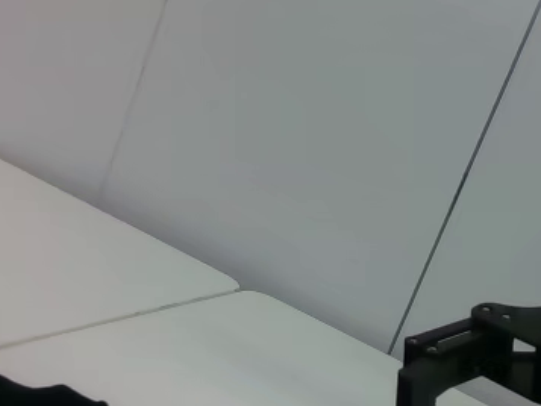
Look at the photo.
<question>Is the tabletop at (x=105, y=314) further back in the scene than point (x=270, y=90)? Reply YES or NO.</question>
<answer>NO.</answer>
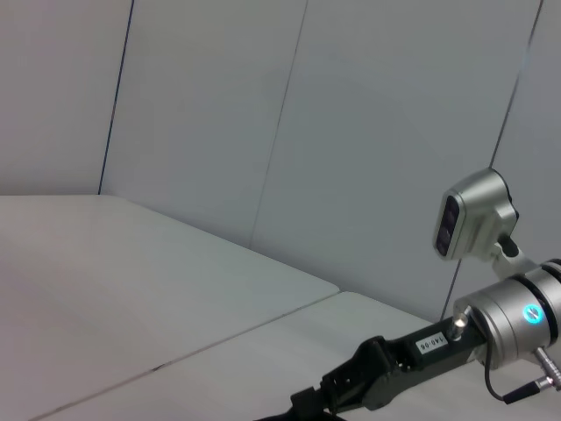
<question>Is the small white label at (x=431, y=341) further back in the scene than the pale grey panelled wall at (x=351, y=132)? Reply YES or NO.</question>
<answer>NO.</answer>
